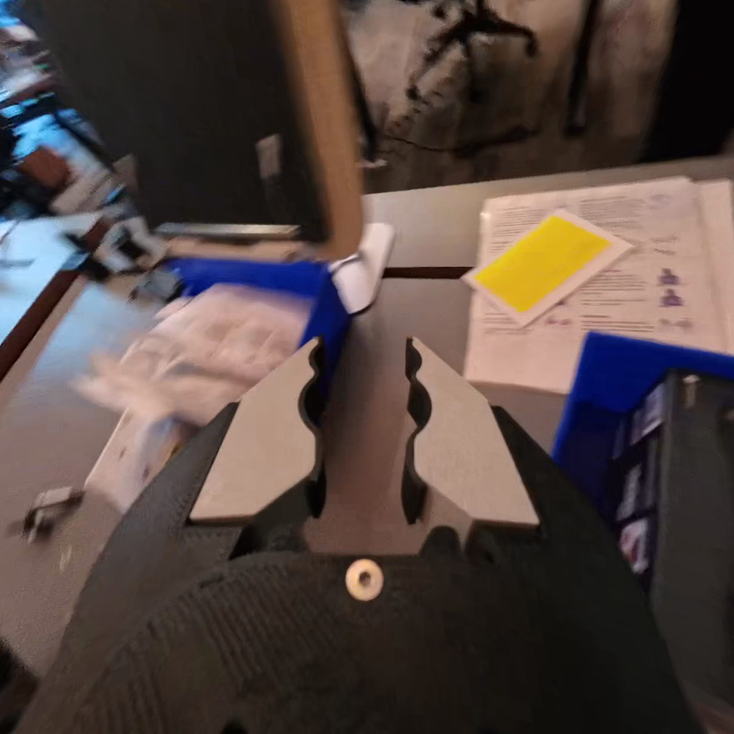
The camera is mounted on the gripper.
Work out how far point (262, 229) is from the camera's viewpoint.
311 millimeters
How far back from the lens is point (220, 2)?
206 millimeters
What is the distance between the camera and point (160, 219)?
376 millimeters
How distant is point (98, 28) from point (160, 219)?
159 millimeters
Tell me the distance from the camera to point (103, 25).
255 millimeters
How far off is point (410, 59) from point (589, 78)?
1168 millimeters
